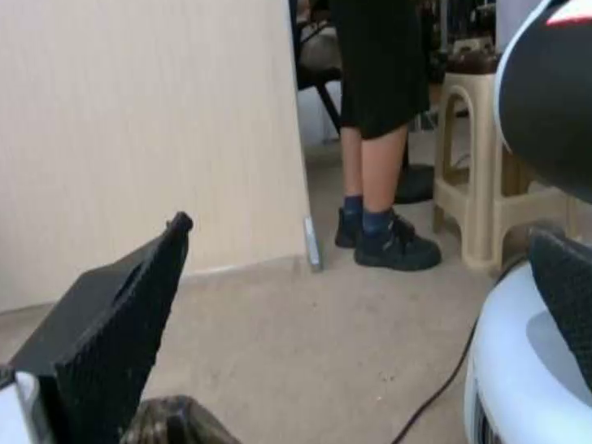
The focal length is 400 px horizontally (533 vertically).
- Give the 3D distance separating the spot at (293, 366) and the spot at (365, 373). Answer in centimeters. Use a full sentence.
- Taking depth into account, the spot at (293, 366) and the spot at (365, 373) are 17.0 cm apart.
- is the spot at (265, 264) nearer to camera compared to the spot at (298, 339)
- No
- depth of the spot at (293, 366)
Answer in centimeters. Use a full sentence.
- The distance from the camera to the spot at (293, 366) is 91.2 cm.
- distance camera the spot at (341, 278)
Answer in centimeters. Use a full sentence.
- Looking through the camera, the spot at (341, 278) is about 120.4 cm away.
